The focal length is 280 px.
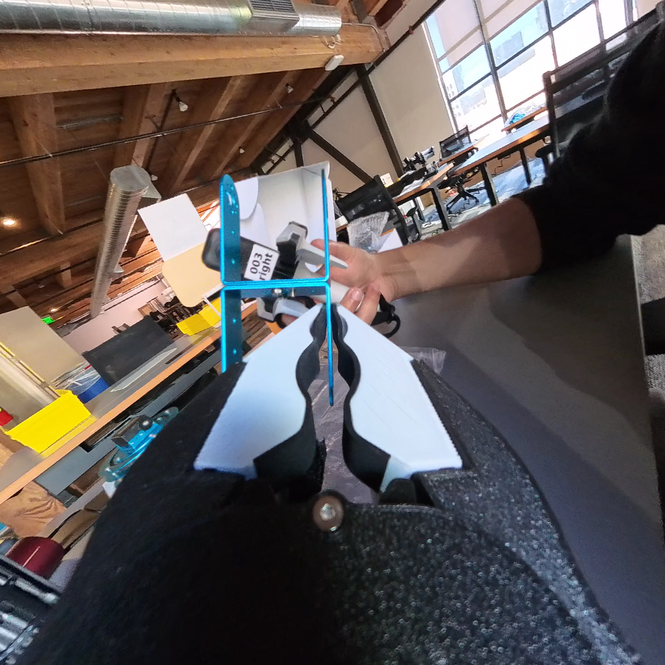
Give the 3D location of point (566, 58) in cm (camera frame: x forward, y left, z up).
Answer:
(414.0, -347.2, 406.8)

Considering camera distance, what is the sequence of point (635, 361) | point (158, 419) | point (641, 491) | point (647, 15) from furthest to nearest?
1. point (647, 15)
2. point (158, 419)
3. point (635, 361)
4. point (641, 491)

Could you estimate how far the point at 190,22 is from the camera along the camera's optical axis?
2345 mm

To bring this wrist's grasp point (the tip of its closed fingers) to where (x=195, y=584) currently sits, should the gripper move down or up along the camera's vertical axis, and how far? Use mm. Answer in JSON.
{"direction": "down", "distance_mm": 53}

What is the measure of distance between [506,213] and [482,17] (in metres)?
6.55

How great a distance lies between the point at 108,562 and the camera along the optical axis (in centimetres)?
4.8

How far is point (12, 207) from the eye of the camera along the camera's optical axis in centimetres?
435.5

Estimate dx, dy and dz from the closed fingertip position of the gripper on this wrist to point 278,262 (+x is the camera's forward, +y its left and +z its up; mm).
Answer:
(127, 54, 56)

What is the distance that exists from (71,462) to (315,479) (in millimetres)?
1226

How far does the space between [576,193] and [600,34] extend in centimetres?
607.3

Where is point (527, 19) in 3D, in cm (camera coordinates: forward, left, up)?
(413.3, -288.6, 463.6)

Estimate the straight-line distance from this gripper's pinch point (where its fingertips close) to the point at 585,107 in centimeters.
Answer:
228.2

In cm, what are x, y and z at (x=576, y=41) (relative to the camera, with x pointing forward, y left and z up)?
(401.5, -351.1, 418.4)

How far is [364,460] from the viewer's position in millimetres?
72

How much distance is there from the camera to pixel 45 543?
0.37 meters

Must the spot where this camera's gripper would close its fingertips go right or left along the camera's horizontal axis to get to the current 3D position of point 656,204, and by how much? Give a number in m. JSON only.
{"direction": "right", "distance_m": 0.306}

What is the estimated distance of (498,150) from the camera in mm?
1923

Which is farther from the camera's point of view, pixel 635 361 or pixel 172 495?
pixel 635 361

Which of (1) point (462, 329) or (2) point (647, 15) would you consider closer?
(1) point (462, 329)

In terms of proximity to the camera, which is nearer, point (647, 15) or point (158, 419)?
point (158, 419)

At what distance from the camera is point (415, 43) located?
4.86 metres

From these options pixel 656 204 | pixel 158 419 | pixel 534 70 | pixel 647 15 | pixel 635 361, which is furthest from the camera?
pixel 534 70

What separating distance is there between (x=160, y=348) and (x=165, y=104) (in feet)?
14.30

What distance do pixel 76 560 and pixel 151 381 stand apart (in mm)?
873

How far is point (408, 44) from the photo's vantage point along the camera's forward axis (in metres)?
4.91

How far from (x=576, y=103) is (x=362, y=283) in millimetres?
2144

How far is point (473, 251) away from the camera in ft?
1.13
